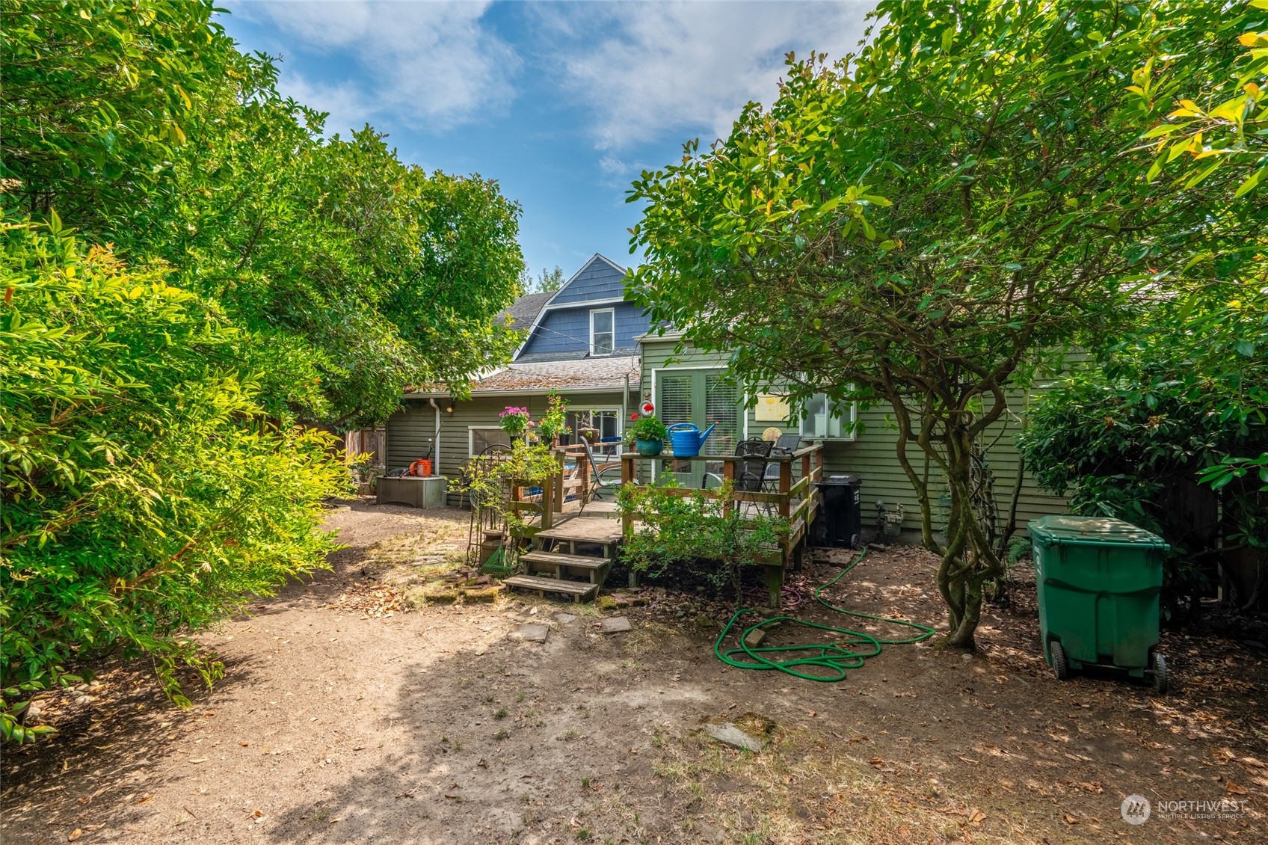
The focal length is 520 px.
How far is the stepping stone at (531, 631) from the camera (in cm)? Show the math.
Opposite edges: (510, 633), (547, 635)
Actual span ~ 32.8 cm
Apparent span = sqrt((547 - 510)**2 + (635 - 633)**2) = 37 px
Depth = focal length * actual span / apparent span = 520 * 32.8 / 37 = 461.0 cm
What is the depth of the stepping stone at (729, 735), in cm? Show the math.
Opposite edges: (705, 725), (761, 744)
Actual span ~ 34.4 cm
Apparent span = sqrt((761 - 705)**2 + (744 - 725)**2) = 59 px
Depth = focal length * actual span / apparent span = 520 * 34.4 / 59 = 303.2 cm
